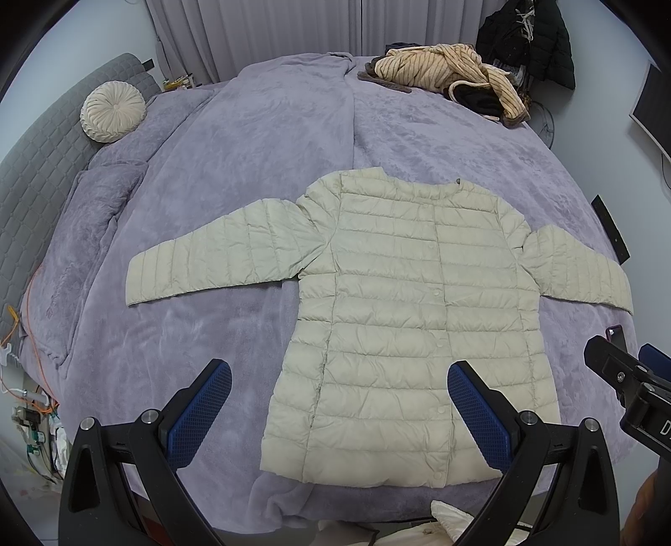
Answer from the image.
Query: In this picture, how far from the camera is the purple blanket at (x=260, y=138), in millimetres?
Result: approx. 605 millimetres
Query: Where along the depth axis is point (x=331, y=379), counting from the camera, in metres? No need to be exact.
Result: approx. 0.31 metres
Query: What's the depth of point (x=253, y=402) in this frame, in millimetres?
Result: approx. 333 millimetres
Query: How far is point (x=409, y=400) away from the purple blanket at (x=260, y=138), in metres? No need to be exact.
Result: approx. 0.70 metres
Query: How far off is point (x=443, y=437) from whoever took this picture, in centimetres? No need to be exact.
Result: approx. 27 centimetres
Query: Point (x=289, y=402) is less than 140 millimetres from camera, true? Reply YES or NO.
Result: NO
